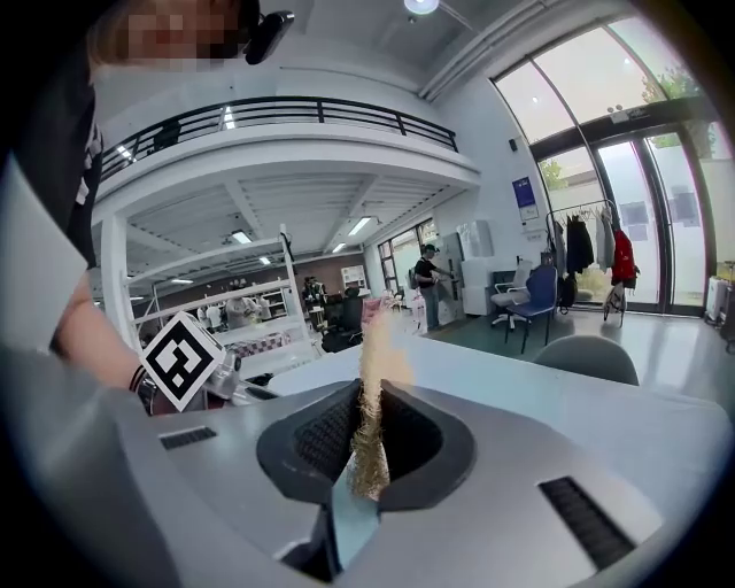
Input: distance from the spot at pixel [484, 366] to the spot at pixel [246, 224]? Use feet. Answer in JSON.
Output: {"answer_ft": 13}
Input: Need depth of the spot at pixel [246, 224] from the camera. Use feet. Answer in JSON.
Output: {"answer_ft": 9}
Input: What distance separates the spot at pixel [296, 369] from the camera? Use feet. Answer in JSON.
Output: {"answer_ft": 2}
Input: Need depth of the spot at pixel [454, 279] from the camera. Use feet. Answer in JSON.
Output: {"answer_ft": 11}
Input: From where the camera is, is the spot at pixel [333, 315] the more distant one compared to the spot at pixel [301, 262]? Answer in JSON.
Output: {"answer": false}
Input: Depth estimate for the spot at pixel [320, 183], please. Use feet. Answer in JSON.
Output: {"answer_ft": 8}
